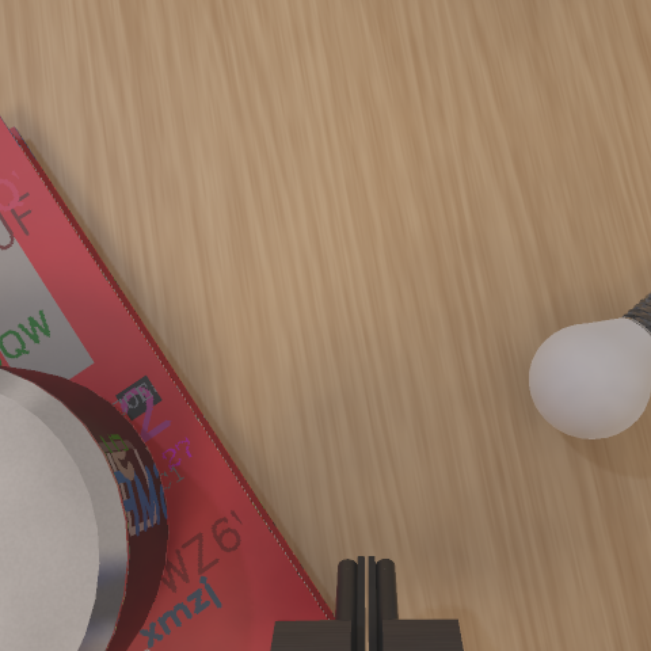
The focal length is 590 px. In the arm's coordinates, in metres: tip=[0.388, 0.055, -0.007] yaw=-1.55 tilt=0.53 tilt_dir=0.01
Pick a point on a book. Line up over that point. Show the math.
Book: at (88, 339)
Where the gripper would land: (365, 558)
Error right in the picture ≈ -0.075 m
Error up in the picture ≈ 0.060 m
Picture right, in the arm's axes = (cos(yaw), sin(yaw)) = (cos(-1.55), sin(-1.55)) = (0.021, -1.000)
Picture up, in the arm's axes = (-sin(yaw), cos(yaw)) = (1.000, 0.021)
Move = error right · picture right + error up · picture up = -0.075 · (0.021, -1.000) + 0.060 · (1.000, 0.021) = (0.058, 0.076) m
New position = tip + move = (0.388, 0.055) + (0.058, 0.076) = (0.446, 0.131) m
Distance to move = √(0.058² + 0.076²) = 0.096 m
Lined up before the move (within 0.02 m)? 0.096 ≥ 0.02, so no
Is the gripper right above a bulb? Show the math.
Bulb: at (606, 366)
Where the gripper would land: (365, 558)
Error right in the picture ≈ 0.057 m
Error up in the picture ≈ 0.050 m
Picture right, in the arm's axes = (cos(yaw), sin(yaw)) = (cos(-1.55), sin(-1.55)) = (0.021, -1.000)
Picture up, in the arm's axes = (-sin(yaw), cos(yaw)) = (1.000, 0.021)
Move = error right · picture right + error up · picture up = 0.057 · (0.021, -1.000) + 0.050 · (1.000, 0.021) = (0.051, -0.056) m
New position = tip + move = (0.388, 0.055) + (0.051, -0.056) = (0.439, -0.001) m
Distance to move = √(0.051² + (-0.056)²) = 0.076 m
Lined up (within 0.02 m)? 0.076 ≥ 0.02, so no
